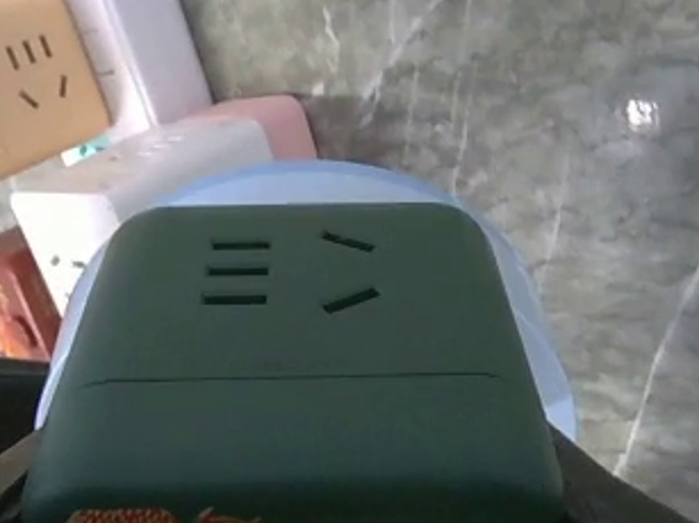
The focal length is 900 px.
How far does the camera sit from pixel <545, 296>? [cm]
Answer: 26.5 cm
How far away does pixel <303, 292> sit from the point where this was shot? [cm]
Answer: 10.8 cm
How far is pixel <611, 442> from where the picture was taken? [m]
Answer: 0.273 m
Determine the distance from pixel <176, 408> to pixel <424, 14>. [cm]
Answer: 18.1 cm
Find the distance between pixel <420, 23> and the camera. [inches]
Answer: 9.9 in
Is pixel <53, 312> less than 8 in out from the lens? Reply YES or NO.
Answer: NO
